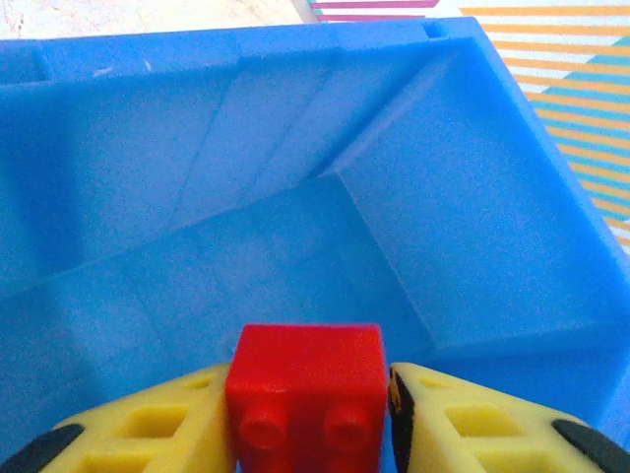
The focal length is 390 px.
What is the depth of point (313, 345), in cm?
8.1
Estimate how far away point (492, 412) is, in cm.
6.9
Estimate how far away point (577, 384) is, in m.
0.131
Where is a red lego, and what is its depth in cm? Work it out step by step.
Position in the image: (305, 390)
Endpoints: (225, 398), (387, 398)
Span in pixels = 387 - 225 = 162 px
Real span ~ 3.1 cm
Distance from the camera = focal length * real span / span in pixels = 390 * 3.1 / 162 = 7.5 cm
